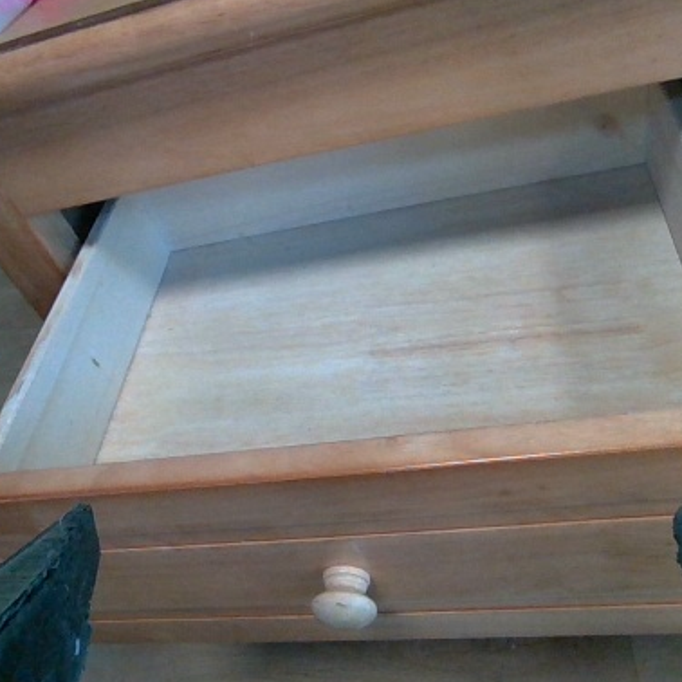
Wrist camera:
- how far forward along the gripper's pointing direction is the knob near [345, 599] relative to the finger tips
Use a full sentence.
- In the pointing direction, the distance still to close between the jaws and the knob near [345, 599] is 11.2 cm.
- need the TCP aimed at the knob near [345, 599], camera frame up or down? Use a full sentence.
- To face the knob near [345, 599] head-on, the arm should shift in its camera frame down.
